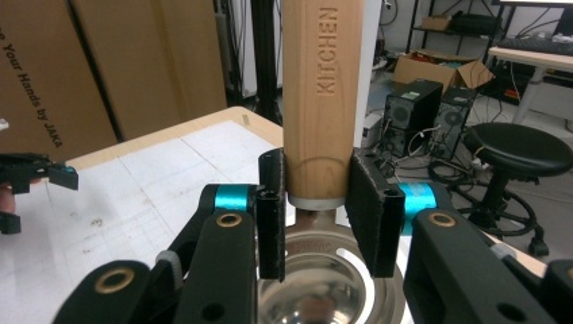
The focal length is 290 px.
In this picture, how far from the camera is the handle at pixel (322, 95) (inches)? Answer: Estimated at 3.5 in.
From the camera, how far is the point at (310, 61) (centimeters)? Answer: 8.5 cm from the camera.
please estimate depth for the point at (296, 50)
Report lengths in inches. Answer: About 3.4 in.
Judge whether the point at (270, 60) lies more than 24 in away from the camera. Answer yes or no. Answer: Yes.
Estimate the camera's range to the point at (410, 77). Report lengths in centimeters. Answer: 238.9 cm, roughly.
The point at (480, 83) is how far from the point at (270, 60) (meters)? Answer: They're about 1.730 m apart.
